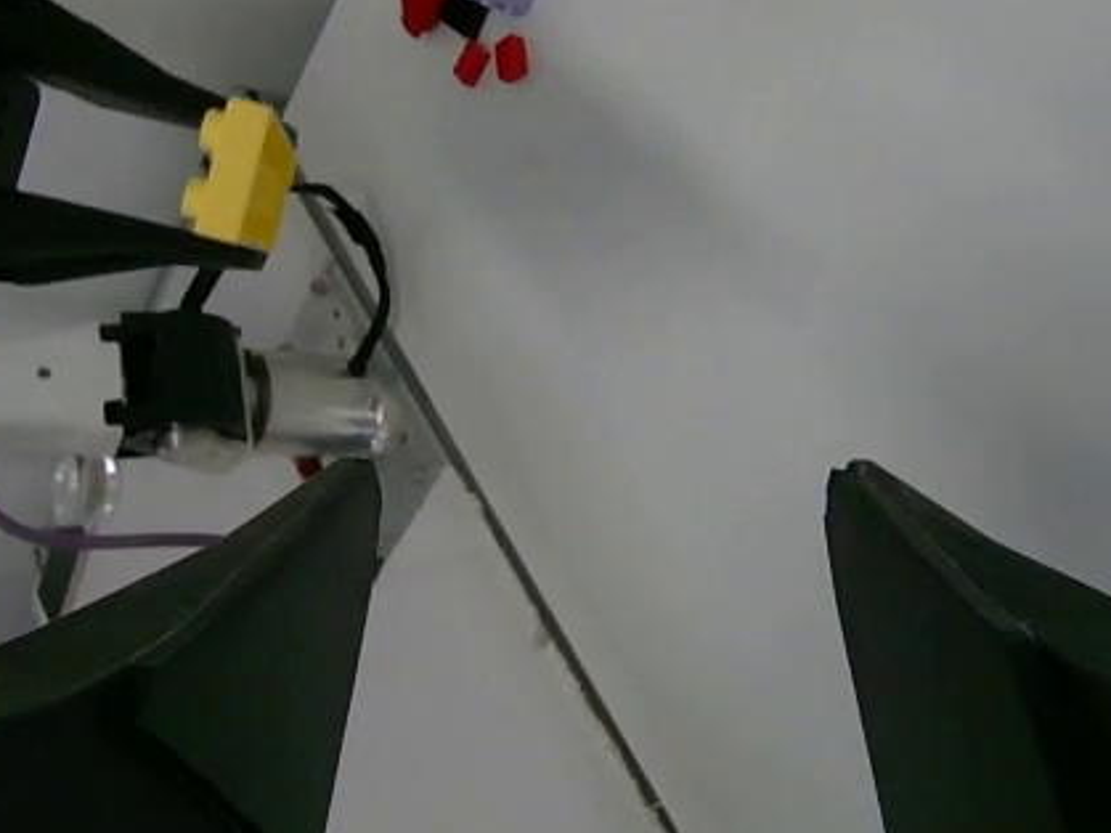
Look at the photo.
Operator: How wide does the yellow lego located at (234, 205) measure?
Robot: ~1.8 cm.
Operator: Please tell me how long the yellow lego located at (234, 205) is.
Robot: ~3.1 cm.
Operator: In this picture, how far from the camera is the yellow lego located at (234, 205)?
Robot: ~23.5 cm.
